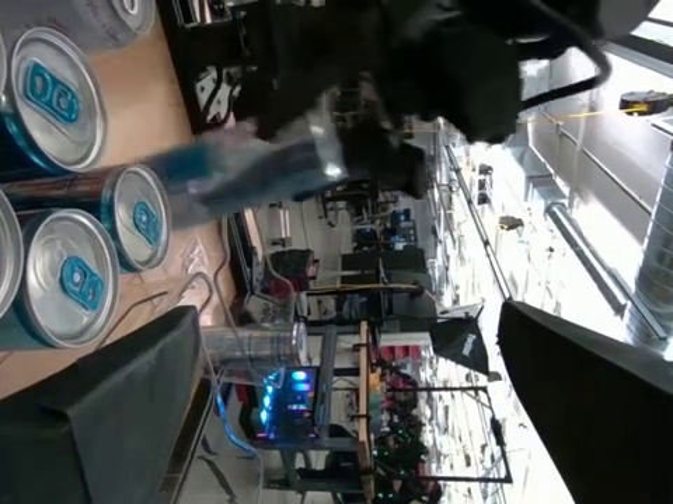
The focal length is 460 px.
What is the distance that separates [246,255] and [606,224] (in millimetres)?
3467

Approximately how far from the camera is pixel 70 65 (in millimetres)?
170

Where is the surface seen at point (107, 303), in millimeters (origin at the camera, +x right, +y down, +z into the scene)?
(-95, 21, 182)

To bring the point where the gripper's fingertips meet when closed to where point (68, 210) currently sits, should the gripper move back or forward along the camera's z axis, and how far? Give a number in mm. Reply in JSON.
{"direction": "forward", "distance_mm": 54}

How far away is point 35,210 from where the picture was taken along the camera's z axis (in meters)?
0.157

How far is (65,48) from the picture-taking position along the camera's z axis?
0.167 metres

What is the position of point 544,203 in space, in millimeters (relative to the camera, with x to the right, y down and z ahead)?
(1721, -402, 3943)

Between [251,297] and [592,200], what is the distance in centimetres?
358.1

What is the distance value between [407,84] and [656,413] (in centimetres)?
25.0

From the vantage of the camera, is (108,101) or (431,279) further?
(431,279)

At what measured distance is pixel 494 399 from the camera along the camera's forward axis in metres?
3.548

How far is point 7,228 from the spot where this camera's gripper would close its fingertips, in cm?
11.0

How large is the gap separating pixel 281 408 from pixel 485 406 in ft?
5.084

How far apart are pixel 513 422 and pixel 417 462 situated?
32.38 inches

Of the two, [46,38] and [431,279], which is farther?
[431,279]

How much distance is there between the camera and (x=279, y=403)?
9.910ft

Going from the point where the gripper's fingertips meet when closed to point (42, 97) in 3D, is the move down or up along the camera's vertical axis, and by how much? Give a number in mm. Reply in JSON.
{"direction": "up", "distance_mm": 74}

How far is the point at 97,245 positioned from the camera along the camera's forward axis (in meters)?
0.179

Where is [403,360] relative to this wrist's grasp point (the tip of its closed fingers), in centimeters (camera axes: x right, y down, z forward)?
(49.5, 80.6, 341.5)

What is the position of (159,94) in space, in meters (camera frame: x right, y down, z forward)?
(-0.203, -0.180, 0.507)

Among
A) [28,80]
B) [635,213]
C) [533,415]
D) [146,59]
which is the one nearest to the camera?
[533,415]

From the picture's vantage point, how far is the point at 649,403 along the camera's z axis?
0.228ft

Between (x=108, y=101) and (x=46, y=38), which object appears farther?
(x=108, y=101)

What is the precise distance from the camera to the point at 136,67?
461 mm

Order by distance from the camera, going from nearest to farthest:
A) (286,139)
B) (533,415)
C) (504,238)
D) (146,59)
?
(533,415) < (286,139) < (146,59) < (504,238)

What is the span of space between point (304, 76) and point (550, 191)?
4131 millimetres

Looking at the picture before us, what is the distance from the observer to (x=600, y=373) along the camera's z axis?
0.258ft
